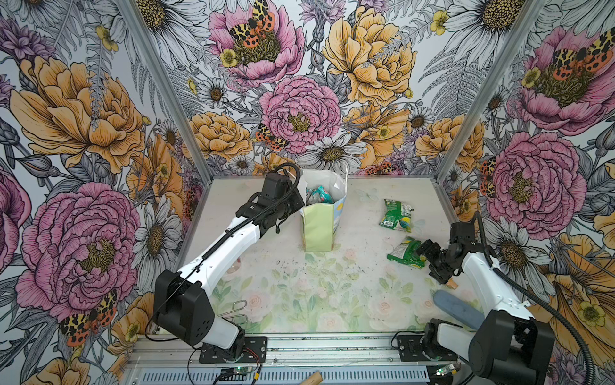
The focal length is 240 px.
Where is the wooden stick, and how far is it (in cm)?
(316, 379), 69.2 cm
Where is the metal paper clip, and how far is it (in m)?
(227, 314), 0.828 m
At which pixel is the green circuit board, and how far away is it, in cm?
(238, 370), 72.0 cm
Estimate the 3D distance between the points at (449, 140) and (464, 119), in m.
0.113
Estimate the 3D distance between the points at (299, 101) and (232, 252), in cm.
69.4
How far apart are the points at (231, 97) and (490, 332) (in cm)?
103.8
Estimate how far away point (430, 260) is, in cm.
76.1
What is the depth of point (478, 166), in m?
0.999
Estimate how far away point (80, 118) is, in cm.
58.9
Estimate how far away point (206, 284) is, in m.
0.439
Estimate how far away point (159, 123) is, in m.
0.897
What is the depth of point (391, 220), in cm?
102.6
